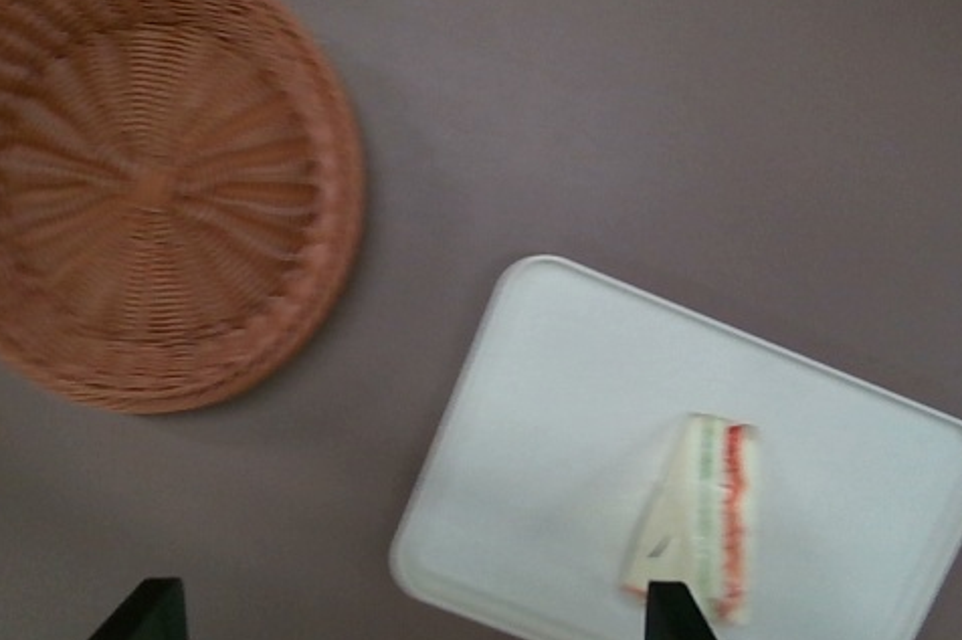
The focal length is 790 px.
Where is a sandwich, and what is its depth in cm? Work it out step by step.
Location: (702, 519)
Endpoints: (649, 504), (748, 526)
Size in the image = sqrt((748 - 649)**2 + (526 - 504)**2) = 101 px
Actual size ~ 7.2 cm
Distance = focal length * actual size / size in the image = 790 * 7.2 / 101 = 56.3 cm
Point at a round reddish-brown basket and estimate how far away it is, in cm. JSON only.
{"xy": [130, 176], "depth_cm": 53.3}
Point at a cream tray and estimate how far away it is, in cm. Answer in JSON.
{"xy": [534, 451], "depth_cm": 56.1}
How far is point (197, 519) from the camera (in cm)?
57.1
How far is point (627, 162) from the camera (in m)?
0.54
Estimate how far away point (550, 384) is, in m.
0.56
